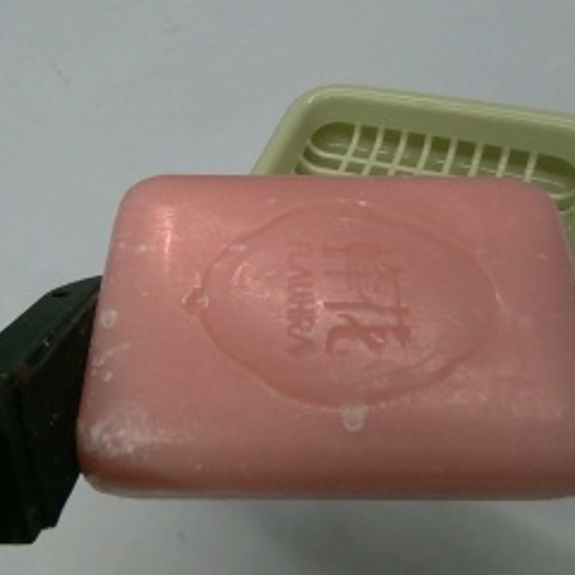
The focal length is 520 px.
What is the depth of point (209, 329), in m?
0.07
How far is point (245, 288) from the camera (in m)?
0.08
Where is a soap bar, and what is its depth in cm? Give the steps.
Location: (343, 343)
Opposite edges: (348, 178), (348, 497)
Size in pixels = 497 - 178 = 319 px
Physical size: about 4.9 cm
Distance from the camera = focal length * physical size / size in pixels = 520 * 4.9 / 319 = 8.0 cm
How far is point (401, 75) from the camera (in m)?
0.26
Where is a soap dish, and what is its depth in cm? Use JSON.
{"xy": [353, 130], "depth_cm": 21.9}
